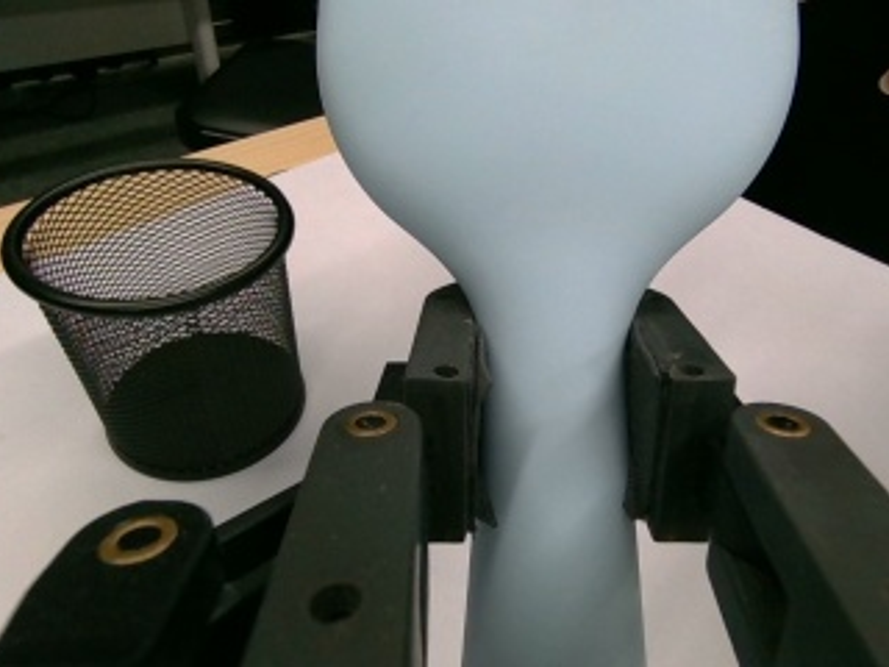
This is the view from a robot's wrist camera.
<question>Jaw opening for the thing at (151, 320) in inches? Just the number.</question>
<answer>3.3</answer>
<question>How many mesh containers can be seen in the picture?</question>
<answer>Just one</answer>
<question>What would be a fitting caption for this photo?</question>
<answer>A robot gripper grasps a pale blue object beside a black mesh holder.</answer>
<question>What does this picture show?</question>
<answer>A black gripper is holding a smooth, pale blue object by its narrow part above a white-covered table, with a black mesh pen holder standing to the left.</answer>
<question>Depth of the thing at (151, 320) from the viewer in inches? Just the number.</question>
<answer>7.3</answer>
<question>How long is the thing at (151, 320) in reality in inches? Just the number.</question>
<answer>5.0</answer>
